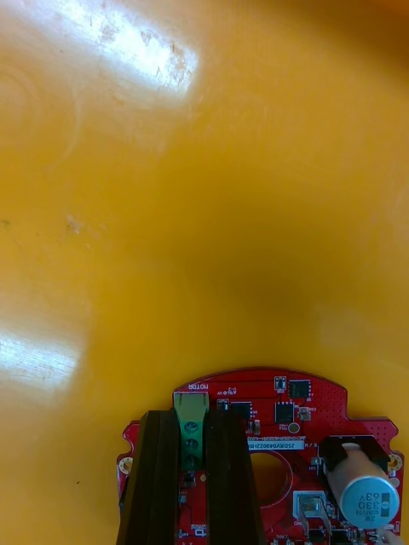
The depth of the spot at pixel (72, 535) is 5 in.
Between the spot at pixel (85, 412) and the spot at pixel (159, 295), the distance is 2 in.
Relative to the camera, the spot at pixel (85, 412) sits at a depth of 4 in.
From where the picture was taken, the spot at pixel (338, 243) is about 4 in away.
